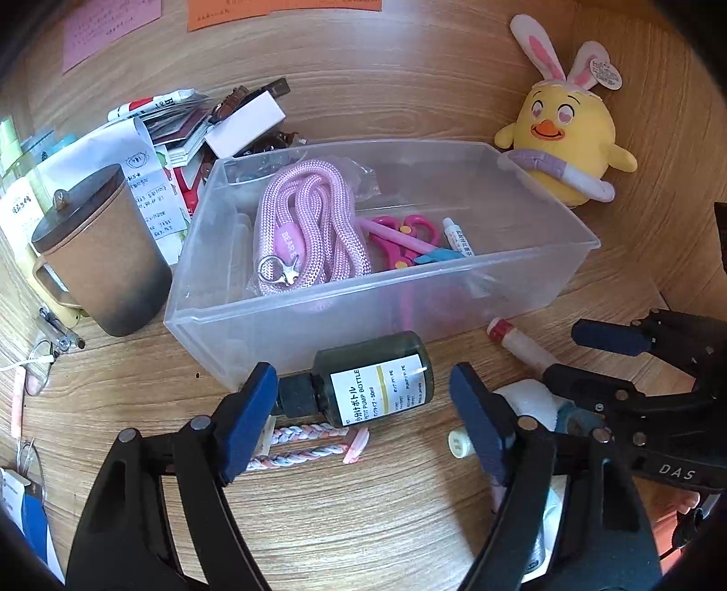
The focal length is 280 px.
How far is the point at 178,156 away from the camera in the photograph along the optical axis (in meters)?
0.17

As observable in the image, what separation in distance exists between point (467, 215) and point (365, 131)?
162mm

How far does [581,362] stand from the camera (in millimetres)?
164

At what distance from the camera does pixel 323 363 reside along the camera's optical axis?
12.5cm

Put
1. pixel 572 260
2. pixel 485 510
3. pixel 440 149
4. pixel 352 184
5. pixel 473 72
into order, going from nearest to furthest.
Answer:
1. pixel 485 510
2. pixel 572 260
3. pixel 352 184
4. pixel 440 149
5. pixel 473 72

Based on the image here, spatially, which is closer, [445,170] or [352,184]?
[352,184]

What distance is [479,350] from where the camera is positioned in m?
0.17

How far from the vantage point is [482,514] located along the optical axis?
10.6 cm

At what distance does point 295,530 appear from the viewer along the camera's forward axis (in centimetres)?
10.2

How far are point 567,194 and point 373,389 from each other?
323mm

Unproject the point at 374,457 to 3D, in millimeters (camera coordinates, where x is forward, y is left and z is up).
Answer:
(131, -6, -87)

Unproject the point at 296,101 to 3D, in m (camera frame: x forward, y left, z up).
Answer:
(0.253, 0.075, 0.217)

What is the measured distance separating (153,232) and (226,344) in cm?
18.2

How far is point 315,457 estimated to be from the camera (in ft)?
0.41

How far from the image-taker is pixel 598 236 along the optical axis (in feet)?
0.90

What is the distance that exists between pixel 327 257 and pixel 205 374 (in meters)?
0.11

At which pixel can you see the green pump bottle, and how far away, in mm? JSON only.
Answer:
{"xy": [377, 382], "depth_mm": 120}

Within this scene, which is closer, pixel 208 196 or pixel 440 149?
pixel 208 196
